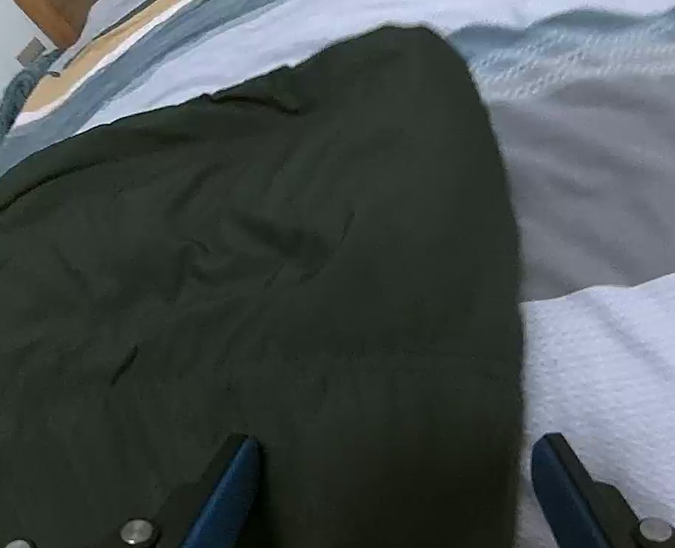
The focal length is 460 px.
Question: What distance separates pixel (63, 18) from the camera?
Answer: 129.6 cm.

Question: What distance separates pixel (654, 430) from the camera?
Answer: 14.3 cm.

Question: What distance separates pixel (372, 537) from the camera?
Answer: 9.7 cm.

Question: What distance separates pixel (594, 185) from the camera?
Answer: 21.0 cm.

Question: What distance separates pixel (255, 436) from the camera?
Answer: 11.4 cm.

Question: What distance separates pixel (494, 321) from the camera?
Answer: 11.8 cm.

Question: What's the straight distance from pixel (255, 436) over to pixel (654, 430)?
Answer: 15.3 cm.

